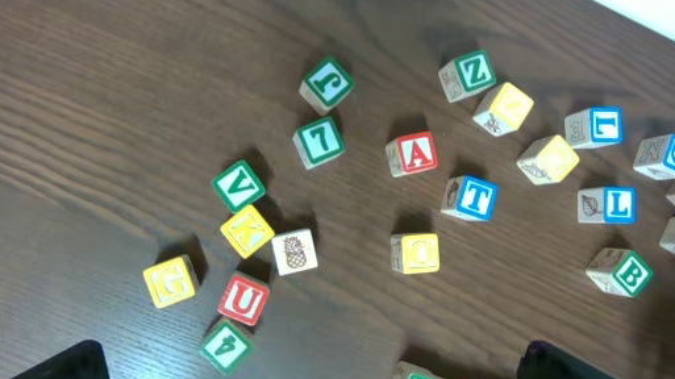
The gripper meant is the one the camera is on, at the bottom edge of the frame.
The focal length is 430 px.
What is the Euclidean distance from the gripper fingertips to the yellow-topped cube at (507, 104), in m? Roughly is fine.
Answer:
0.33
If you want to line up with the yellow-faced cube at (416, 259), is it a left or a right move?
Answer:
right
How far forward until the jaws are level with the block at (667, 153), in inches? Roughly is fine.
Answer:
11
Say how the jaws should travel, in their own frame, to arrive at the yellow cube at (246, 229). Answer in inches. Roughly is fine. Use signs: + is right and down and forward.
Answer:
[-2, 3, 8]
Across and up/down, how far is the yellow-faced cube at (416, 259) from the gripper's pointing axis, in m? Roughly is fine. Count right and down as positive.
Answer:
[0.08, 0.11]
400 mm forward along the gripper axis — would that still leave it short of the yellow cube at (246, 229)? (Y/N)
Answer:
N
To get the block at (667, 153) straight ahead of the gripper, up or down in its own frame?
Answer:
down
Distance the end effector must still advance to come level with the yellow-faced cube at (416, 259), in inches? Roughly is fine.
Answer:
9
